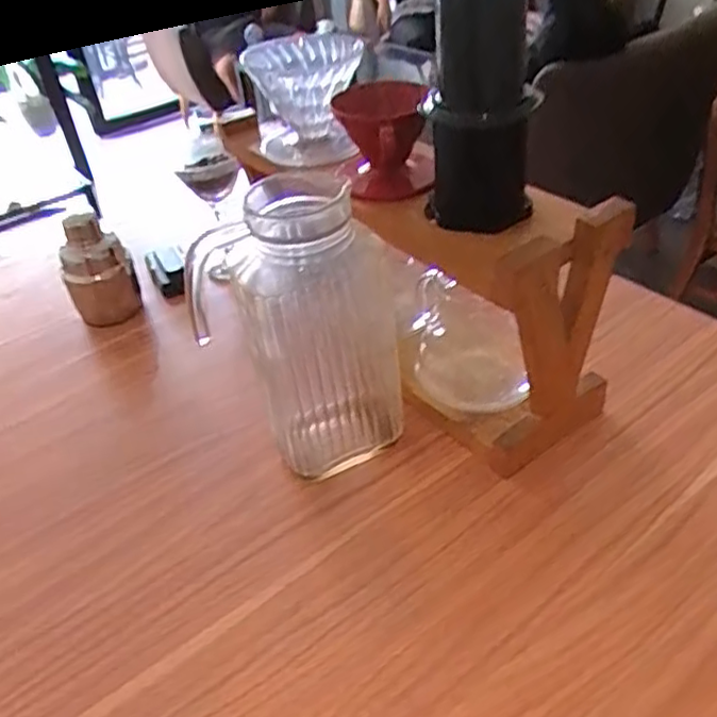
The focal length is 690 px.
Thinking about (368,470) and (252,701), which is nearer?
(252,701)

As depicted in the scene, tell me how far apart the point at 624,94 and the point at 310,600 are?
58.71 inches

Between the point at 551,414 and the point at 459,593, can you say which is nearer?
the point at 459,593

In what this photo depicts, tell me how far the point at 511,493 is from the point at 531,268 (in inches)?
8.07

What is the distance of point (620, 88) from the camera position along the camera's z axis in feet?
5.188

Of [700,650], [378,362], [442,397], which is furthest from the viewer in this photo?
[442,397]

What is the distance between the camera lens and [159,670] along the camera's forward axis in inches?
19.18

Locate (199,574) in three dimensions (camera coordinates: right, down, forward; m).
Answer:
(-0.126, 0.172, 0.547)

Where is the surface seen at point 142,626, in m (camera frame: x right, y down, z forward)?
(-0.163, 0.201, 0.518)

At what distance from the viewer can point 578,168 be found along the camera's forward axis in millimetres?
1665

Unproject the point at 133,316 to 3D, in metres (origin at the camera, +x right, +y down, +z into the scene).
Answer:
(-0.268, -0.050, 0.821)

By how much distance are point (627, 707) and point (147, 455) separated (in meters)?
0.445

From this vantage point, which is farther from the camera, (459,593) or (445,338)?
(445,338)

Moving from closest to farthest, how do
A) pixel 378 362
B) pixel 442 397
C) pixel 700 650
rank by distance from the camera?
pixel 700 650
pixel 378 362
pixel 442 397

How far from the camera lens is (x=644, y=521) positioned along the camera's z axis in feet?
1.771

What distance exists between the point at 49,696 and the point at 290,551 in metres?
0.195

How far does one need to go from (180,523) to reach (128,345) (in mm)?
269

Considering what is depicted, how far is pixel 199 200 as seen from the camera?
0.821 metres

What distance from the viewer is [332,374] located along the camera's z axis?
0.542 meters

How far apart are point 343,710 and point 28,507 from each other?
0.351 m

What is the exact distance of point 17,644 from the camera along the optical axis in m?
0.513

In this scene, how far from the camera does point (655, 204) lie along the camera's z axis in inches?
77.50

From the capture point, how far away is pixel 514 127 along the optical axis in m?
0.485
